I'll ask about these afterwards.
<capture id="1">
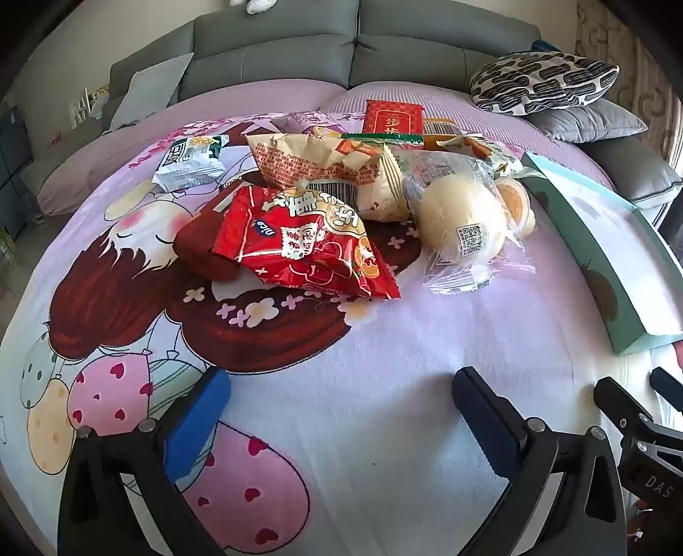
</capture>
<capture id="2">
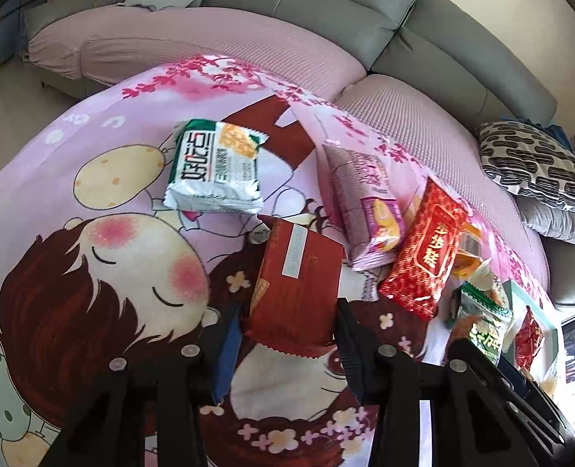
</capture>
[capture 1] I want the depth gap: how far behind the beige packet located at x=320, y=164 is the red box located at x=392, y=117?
~7.0 cm.

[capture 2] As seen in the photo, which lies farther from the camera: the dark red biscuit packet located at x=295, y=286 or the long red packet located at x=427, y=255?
The long red packet.

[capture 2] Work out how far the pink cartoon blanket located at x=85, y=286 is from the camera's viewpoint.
~10.1 cm.

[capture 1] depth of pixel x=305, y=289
~13.2 cm.

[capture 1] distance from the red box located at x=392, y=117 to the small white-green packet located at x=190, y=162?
~18.2 cm.

